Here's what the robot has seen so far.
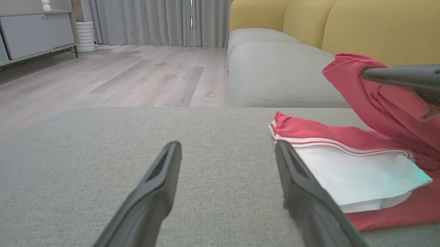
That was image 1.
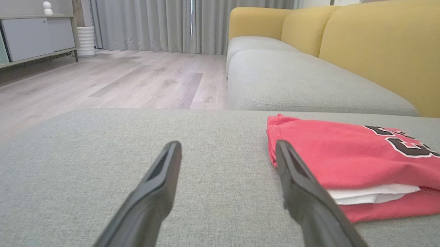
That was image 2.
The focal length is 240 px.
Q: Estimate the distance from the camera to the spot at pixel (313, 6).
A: Roughly 2596 mm
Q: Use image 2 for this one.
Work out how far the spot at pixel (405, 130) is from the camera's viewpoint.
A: Roughly 409 mm
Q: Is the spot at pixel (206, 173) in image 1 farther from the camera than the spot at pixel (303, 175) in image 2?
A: Yes
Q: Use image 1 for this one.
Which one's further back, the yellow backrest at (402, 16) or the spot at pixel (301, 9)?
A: The spot at pixel (301, 9)
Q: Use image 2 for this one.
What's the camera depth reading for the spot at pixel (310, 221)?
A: Roughly 71 mm
